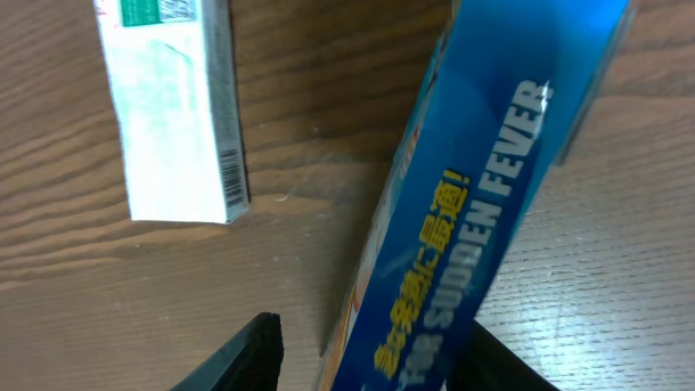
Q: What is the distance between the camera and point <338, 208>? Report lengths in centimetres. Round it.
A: Roughly 18 cm from the viewpoint.
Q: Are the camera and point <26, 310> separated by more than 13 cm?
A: Yes.
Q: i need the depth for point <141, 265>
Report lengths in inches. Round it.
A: Estimated at 9 in.
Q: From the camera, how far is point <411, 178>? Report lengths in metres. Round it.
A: Maybe 0.06 m.
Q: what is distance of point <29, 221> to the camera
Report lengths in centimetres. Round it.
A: About 23 cm from the camera.
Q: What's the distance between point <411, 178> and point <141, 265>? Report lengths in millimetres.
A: Approximately 207 mm.
